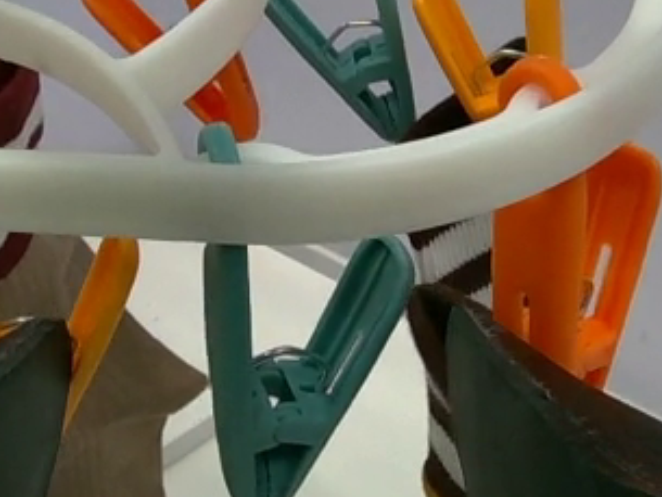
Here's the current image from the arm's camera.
Could you estimate how far point (419, 428) is from the camera?
[a] 98 millimeters
[b] 580 millimeters
[c] 177 millimeters
[d] 320 millimeters
[b]
What's the z-distance of point (48, 209) from the camera?
[a] 109 millimeters
[b] 58 millimeters
[a]
From point (419, 428), how far is point (48, 209)?
[a] 496 millimeters
[b] 773 millimeters
[a]
How far from the camera would you say point (500, 196) is?
[a] 63 millimeters
[b] 112 millimeters
[b]
What's the camera depth reading for point (172, 215)?
[a] 69 millimeters
[b] 108 millimeters
[b]
Work out how far point (417, 215) is from point (561, 274).
[a] 17 millimeters
[b] 32 millimeters
[b]
Is it more than 70 millimeters from the camera to point (417, 215)?
[a] No
[b] Yes
[b]
